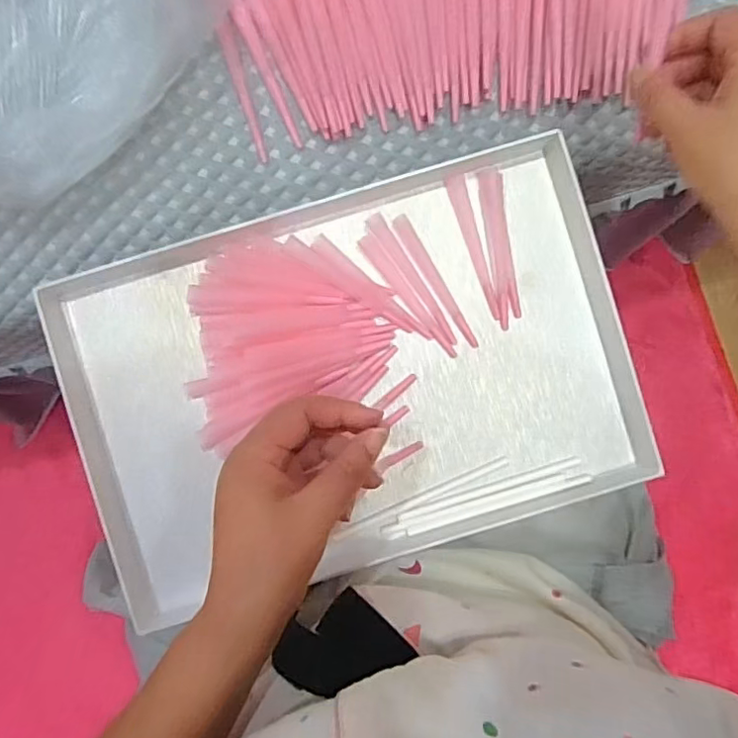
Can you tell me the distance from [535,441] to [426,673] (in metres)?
0.21

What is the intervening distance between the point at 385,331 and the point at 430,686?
0.24 m

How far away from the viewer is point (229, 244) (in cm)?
41.5

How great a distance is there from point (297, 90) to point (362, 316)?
0.585 feet

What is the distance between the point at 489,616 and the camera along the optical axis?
345 millimetres

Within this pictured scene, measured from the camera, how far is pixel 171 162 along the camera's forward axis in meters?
0.43

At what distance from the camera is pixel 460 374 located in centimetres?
41.8

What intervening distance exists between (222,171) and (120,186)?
0.254 ft

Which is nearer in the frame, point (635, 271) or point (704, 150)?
point (704, 150)

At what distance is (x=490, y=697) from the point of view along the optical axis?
0.24 m

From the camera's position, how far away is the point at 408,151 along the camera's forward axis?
0.44 metres

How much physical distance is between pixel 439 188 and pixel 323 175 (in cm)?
9.1

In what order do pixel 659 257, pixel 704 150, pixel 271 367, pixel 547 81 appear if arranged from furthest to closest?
pixel 659 257 → pixel 547 81 → pixel 271 367 → pixel 704 150

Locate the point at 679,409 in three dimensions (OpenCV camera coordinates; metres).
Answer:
(0.488, 0.063, 0.897)

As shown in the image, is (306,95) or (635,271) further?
(635,271)

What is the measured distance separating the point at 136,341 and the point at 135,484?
103 mm

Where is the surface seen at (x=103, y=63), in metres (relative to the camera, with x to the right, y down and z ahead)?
(-0.183, -0.210, 0.393)

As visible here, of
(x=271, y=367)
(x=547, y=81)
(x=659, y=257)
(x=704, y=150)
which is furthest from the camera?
(x=659, y=257)

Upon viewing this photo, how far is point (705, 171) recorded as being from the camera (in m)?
0.32

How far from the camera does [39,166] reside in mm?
378

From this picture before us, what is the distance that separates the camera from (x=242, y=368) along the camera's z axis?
388 mm

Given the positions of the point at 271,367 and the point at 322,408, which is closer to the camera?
the point at 322,408

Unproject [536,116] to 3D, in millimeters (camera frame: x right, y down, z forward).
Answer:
(129, -195, 440)
